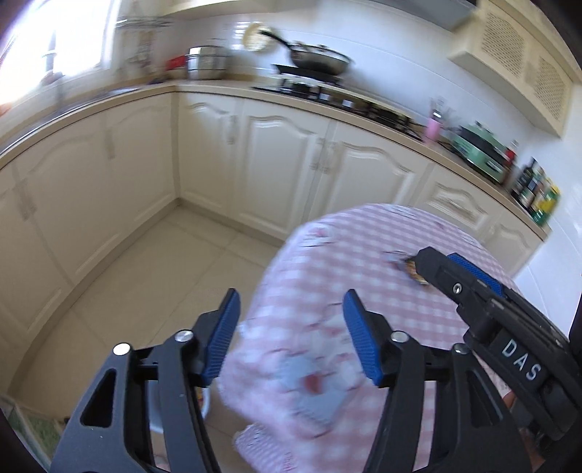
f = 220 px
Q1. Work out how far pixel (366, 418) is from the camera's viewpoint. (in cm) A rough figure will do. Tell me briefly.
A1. Pixel (366, 418) sits 14 cm from the camera.

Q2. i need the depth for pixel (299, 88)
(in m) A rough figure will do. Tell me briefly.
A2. The depth of pixel (299, 88) is 0.93 m.

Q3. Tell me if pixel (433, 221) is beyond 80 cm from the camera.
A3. nope

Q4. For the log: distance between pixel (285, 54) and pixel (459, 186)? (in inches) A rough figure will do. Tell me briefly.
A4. Going straight from pixel (285, 54) to pixel (459, 186) covers 48 in.

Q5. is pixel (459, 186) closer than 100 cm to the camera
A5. yep

